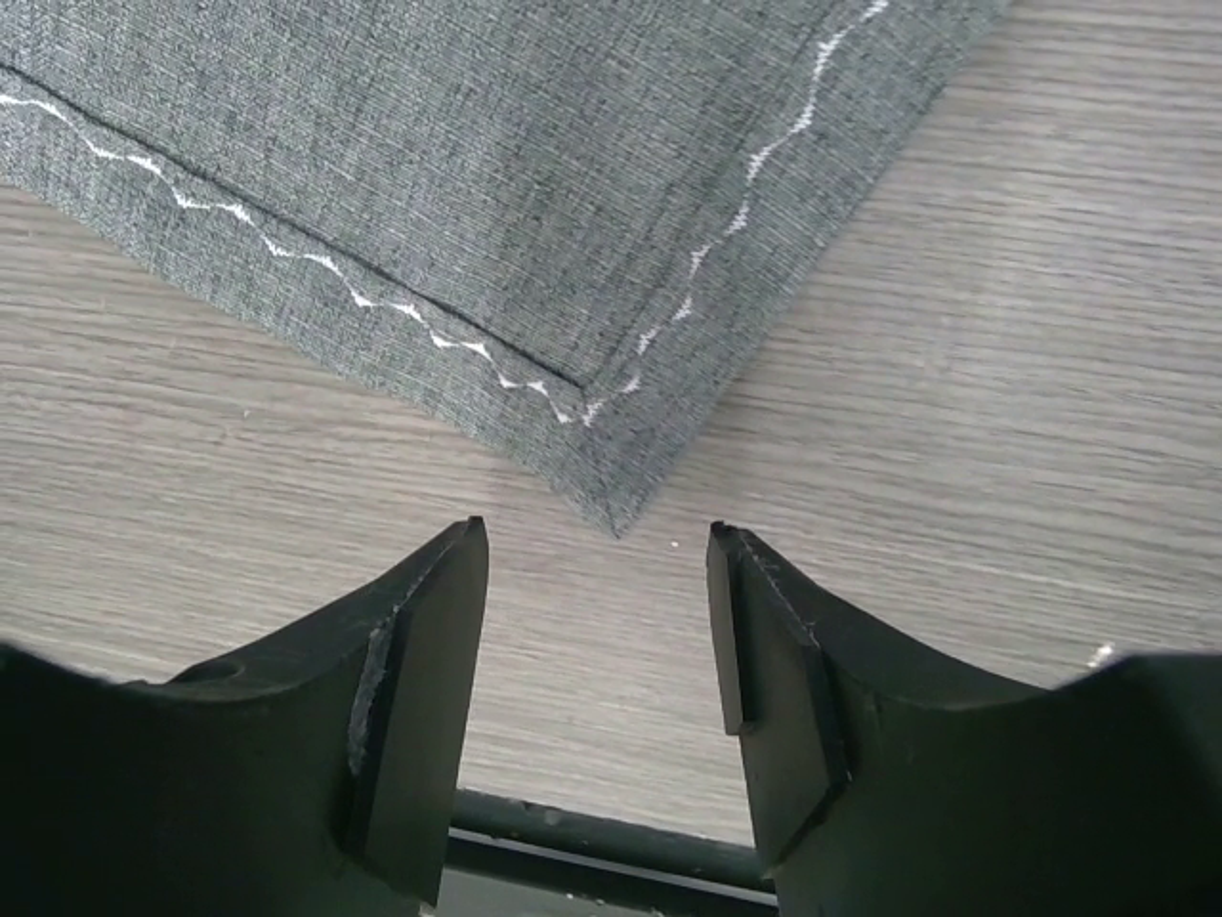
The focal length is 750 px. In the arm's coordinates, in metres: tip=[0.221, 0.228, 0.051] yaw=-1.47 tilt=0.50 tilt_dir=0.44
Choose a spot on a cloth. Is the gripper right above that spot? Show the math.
Cloth: pixel (537, 218)
Where the gripper would land: (631, 469)
Error right in the picture ≈ -0.021 m
Error up in the picture ≈ 0.059 m
Picture right, in the arm's axes = (cos(yaw), sin(yaw)) = (cos(-1.47), sin(-1.47)) = (0.101, -0.995)
Picture up, in the arm's axes = (-sin(yaw), cos(yaw)) = (0.995, 0.101)
Move = error right * picture right + error up * picture up = -0.021 * (0.101, -0.995) + 0.059 * (0.995, 0.101) = (0.057, 0.027) m
Target = tip + move = (0.221, 0.228) + (0.057, 0.027) = (0.278, 0.255) m
Distance to move = sqrt(0.057^2 + 0.027^2) = 0.063 m
Lined up (within 0.02 m)? 0.063 >= 0.02, so no
